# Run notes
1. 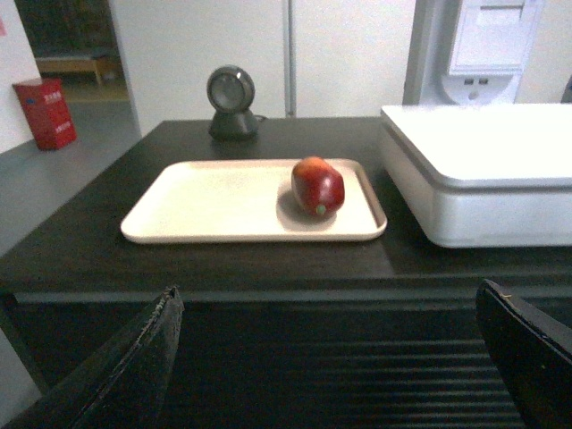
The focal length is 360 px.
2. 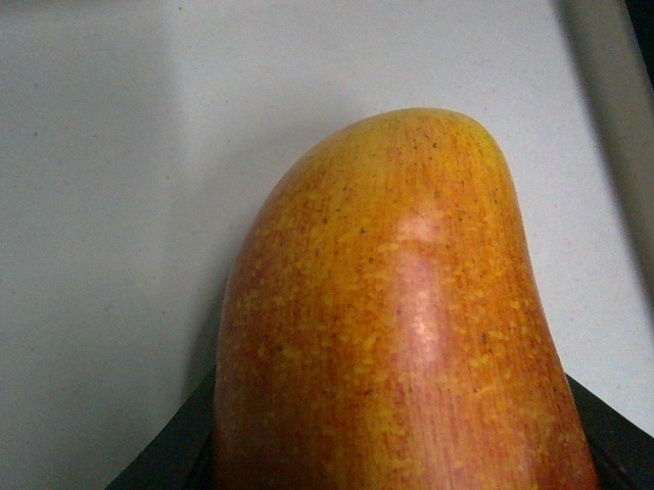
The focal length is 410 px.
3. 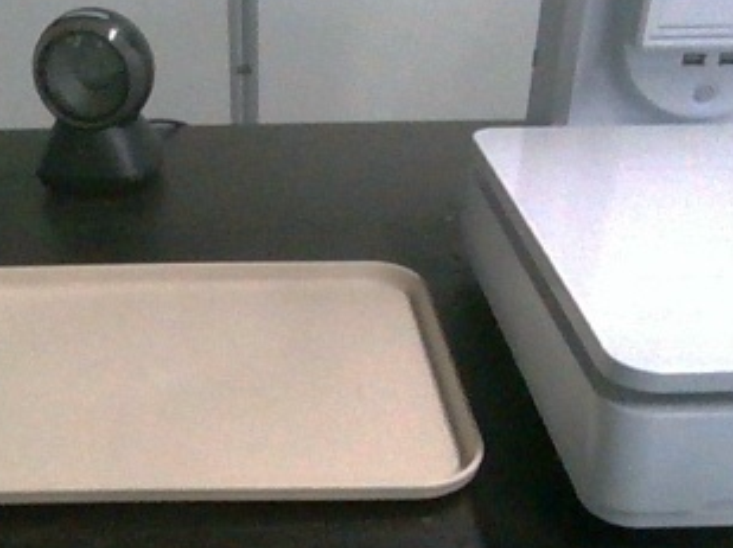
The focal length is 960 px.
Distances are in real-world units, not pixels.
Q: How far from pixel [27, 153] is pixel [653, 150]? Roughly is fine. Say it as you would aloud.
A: Fifty-one centimetres.
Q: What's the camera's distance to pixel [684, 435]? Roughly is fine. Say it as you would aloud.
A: Thirty-eight centimetres.
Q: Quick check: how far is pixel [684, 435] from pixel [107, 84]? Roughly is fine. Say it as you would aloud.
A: Fifty-one centimetres.
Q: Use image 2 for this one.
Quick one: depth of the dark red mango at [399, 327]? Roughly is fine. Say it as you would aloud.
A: Five centimetres.
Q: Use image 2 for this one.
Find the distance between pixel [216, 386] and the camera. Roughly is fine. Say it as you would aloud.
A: Seven centimetres.
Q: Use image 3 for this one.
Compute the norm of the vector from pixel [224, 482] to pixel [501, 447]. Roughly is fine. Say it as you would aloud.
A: Fourteen centimetres.
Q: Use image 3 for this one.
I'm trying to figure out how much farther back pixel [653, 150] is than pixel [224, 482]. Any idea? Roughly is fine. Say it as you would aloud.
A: Sixteen centimetres.
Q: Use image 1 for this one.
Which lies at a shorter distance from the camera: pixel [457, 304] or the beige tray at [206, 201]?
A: Pixel [457, 304].
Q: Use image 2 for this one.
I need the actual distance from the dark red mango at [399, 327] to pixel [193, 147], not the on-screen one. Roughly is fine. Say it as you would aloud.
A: Eight centimetres.
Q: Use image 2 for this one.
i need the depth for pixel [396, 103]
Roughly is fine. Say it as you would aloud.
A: Eleven centimetres.
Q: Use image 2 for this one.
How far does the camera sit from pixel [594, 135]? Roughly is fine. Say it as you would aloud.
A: Twelve centimetres.
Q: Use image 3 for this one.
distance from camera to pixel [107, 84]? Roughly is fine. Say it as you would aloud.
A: Seventy-one centimetres.
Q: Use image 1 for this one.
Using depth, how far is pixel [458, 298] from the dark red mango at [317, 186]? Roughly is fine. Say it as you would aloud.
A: Eighteen centimetres.
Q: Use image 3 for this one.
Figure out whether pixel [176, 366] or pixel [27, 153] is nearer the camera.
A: Pixel [176, 366].
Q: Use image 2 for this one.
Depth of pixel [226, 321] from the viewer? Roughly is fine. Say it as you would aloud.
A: Seven centimetres.
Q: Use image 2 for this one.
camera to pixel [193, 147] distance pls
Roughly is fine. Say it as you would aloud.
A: Eleven centimetres.
